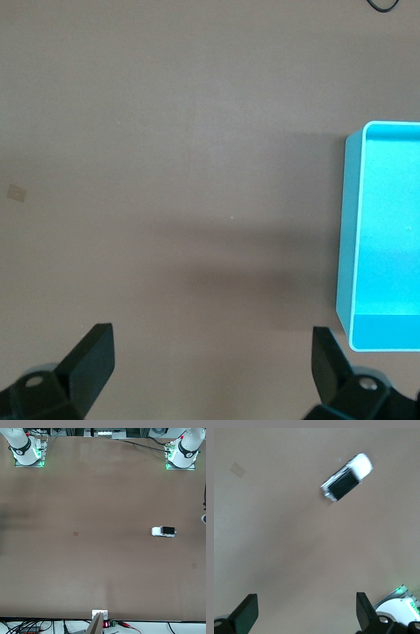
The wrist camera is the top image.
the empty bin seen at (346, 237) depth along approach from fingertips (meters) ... 0.35
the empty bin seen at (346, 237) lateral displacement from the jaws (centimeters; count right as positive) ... 18
